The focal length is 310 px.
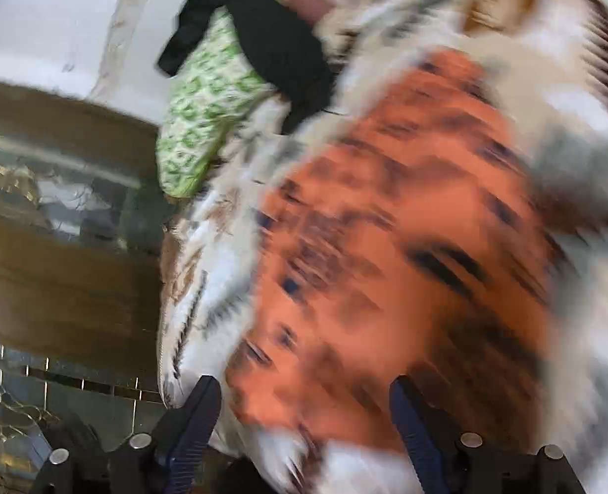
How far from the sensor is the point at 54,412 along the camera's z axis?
68.1cm

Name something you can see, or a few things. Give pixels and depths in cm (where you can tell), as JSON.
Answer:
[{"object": "orange cloth", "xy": [396, 256]}, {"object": "black garment", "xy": [278, 43], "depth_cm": 43.9}]

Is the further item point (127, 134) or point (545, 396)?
point (127, 134)

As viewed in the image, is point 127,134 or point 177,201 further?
point 127,134

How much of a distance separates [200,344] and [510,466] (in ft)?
1.579

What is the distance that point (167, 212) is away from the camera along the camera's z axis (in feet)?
3.836

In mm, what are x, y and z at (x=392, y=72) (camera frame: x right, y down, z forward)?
(110, -226, 328)

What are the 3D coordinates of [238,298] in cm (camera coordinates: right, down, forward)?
(-9.0, 7.0, 40.5)

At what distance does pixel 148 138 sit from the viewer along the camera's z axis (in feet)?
3.669

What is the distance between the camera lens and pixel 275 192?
308 mm

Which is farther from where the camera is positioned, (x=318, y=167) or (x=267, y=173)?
(x=267, y=173)

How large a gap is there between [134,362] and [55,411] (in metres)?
0.388

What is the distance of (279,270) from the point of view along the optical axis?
0.861ft

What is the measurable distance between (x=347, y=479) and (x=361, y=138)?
27.4cm

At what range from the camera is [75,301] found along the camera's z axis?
833 mm

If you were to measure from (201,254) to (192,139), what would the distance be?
0.823ft

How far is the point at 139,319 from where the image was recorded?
98.1 centimetres

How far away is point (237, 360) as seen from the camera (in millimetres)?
346
